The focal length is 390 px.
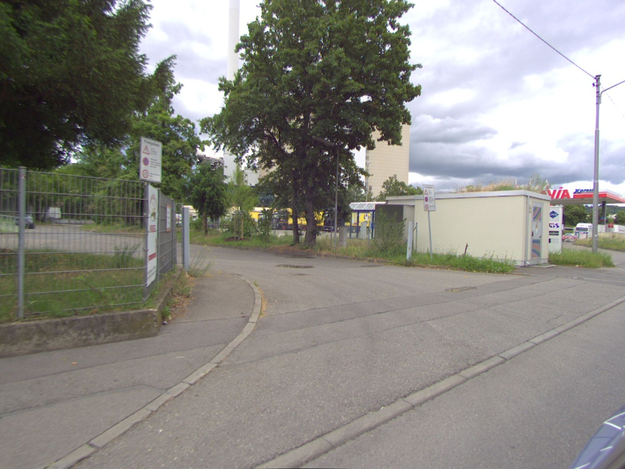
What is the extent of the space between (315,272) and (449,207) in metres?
8.73

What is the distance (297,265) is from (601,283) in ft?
29.7

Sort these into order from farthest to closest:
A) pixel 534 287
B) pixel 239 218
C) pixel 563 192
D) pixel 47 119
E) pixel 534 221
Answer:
1. pixel 563 192
2. pixel 239 218
3. pixel 534 221
4. pixel 534 287
5. pixel 47 119

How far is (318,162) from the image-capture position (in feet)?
68.8

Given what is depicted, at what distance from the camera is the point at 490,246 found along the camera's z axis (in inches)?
624

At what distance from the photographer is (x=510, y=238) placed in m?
15.3

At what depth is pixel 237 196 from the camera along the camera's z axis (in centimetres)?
2523

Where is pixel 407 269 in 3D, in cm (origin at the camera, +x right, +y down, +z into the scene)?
(318, 115, 1311)

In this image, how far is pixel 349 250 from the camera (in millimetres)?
17839

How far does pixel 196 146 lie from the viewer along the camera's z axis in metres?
34.1

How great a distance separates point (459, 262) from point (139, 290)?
39.6ft

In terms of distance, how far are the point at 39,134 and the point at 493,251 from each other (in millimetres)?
15502

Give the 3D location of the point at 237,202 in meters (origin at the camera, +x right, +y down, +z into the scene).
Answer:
(-4.85, -1.99, 24.82)

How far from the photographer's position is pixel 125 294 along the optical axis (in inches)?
205

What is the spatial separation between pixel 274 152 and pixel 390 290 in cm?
1605

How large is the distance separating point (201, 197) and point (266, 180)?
818cm

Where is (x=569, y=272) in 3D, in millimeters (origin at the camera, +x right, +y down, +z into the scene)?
(8848, 1240, 13532)

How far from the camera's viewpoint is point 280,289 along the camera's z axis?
8068 mm

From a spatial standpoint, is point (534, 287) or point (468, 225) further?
point (468, 225)

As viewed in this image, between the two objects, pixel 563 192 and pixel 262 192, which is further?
pixel 563 192

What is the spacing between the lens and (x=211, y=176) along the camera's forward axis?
26.7 m

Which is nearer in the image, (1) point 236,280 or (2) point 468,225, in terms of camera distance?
(1) point 236,280

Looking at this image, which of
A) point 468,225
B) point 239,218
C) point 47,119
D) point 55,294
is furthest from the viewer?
point 239,218
